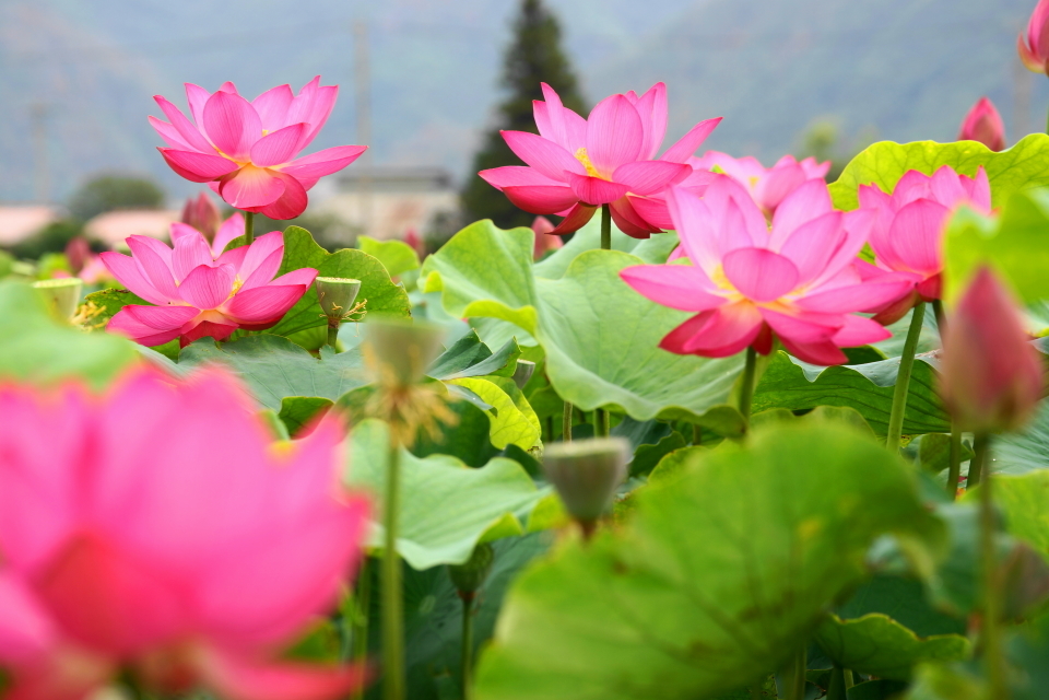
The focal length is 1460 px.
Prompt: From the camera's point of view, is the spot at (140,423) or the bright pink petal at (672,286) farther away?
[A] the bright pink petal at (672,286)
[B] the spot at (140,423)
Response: A

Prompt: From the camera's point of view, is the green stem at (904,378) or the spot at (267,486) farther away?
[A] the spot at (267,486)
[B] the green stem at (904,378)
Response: B

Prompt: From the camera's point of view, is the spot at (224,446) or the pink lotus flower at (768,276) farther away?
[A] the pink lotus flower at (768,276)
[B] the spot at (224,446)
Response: A

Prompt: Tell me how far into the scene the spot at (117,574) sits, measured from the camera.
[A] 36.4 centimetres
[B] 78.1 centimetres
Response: B

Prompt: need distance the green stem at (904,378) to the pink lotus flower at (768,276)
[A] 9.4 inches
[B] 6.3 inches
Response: A

